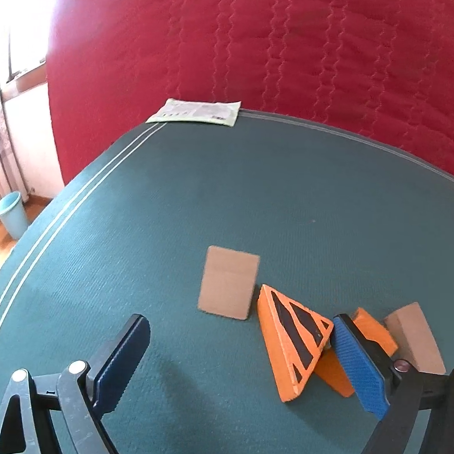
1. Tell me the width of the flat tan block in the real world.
~31 mm.
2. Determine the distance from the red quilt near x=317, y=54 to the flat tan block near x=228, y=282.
~435 mm.
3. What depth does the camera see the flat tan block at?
~136 mm.
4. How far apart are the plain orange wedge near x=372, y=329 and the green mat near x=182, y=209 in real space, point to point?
~171 mm.
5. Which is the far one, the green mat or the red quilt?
The red quilt.
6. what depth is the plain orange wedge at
~110 mm.
